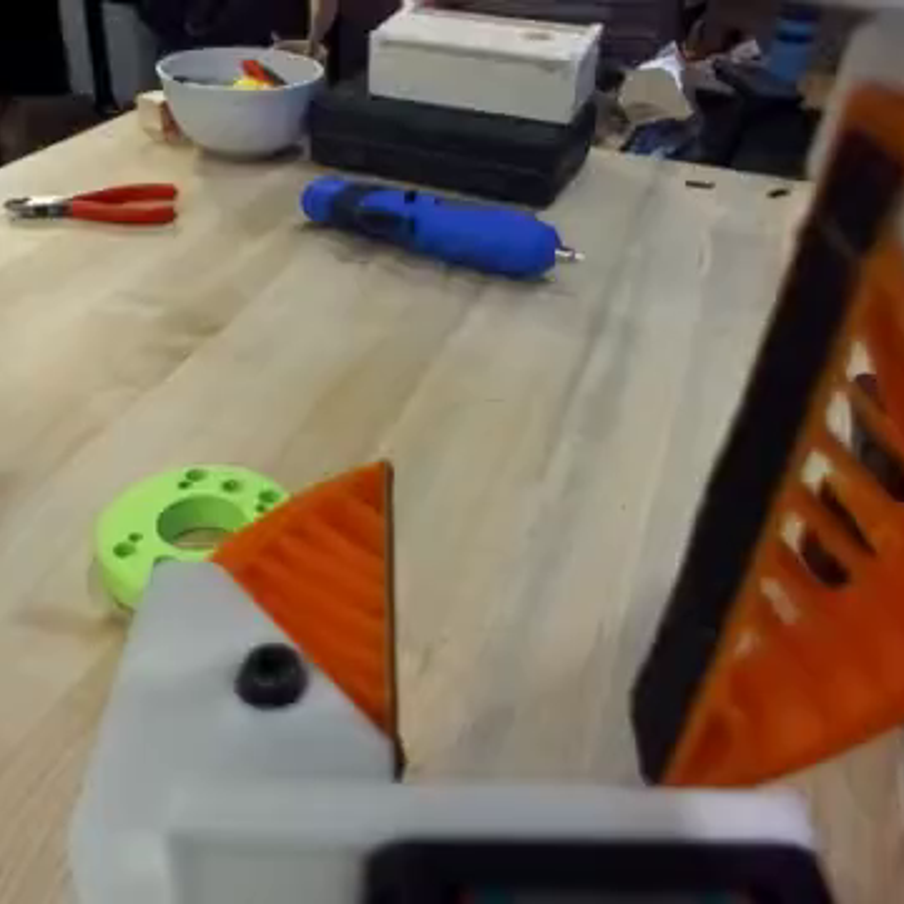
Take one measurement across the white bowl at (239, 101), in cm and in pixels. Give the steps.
True size ≈ 12.7 cm
Opposite edges: (166, 102), (310, 102)
Size in the image = 310 - 166 = 144 px
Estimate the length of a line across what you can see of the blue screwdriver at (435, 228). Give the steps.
True size ≈ 4.5 cm
Opposite edges: (428, 257), (443, 196)
Size in the image = √((443 - 428)² + (257 - 196)²) = 63 px
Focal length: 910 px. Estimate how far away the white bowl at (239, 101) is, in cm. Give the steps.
Depth = focal length × true size / size in the image = 910 × 12.7 / 144 = 80.3 cm
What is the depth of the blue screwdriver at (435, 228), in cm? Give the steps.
Depth = focal length × true size / size in the image = 910 × 4.5 / 63 = 65.0 cm
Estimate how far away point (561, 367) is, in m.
0.568
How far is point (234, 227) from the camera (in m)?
0.721
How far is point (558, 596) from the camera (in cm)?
40.5
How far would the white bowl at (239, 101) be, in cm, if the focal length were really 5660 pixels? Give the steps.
Depth = focal length × true size / size in the image = 5660 × 12.7 / 144 = 499.2 cm
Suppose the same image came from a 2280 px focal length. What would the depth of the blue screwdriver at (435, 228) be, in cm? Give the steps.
Depth = focal length × true size / size in the image = 2280 × 4.5 / 63 = 162.9 cm
